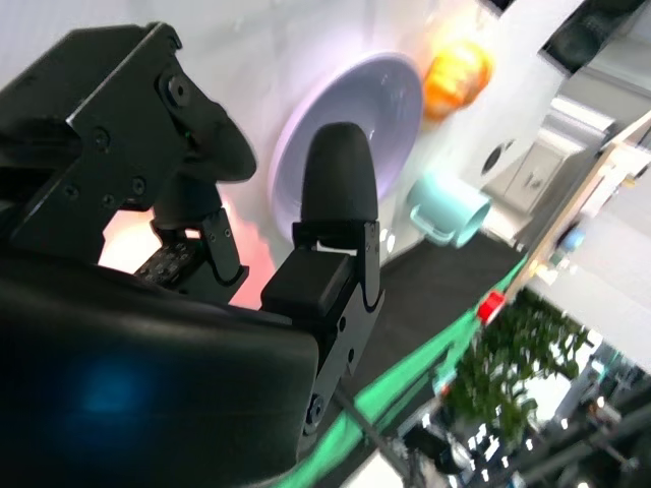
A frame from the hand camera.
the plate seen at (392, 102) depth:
39.2 centimeters.
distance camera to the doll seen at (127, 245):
27.7 centimeters.
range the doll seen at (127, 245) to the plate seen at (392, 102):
27.1 centimeters.
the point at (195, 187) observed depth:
11.6 centimeters.
